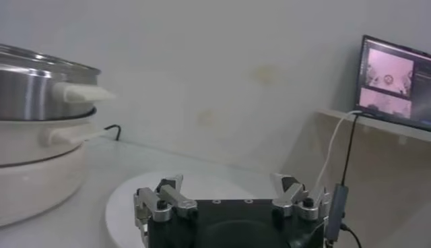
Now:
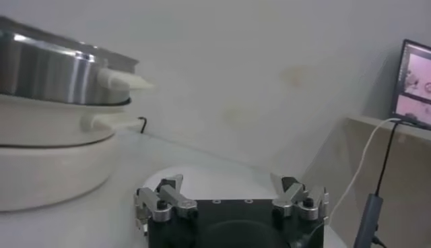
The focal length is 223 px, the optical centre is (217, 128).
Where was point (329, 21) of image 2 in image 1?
[294, 21]
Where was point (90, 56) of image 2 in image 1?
[45, 72]
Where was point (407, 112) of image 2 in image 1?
[370, 104]
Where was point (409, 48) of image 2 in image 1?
[368, 43]
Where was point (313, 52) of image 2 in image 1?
[280, 50]
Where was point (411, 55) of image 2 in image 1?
[371, 50]
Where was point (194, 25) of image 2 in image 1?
[163, 30]
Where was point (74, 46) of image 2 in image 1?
[27, 64]
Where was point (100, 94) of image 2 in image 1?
[60, 108]
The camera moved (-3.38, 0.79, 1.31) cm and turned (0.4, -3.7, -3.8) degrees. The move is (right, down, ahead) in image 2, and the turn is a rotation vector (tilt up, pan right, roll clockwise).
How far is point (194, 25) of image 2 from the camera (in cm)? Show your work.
Match in image 1: (163, 30)
Lens distortion: small
With the camera's turn undone = (163, 30) rotated by (-0.4, 3.7, 3.8) degrees = (185, 30)
Disparity in x = 185 − 194 = -9 px, too small to triangulate
Depth by eye ≈ 67.8 cm
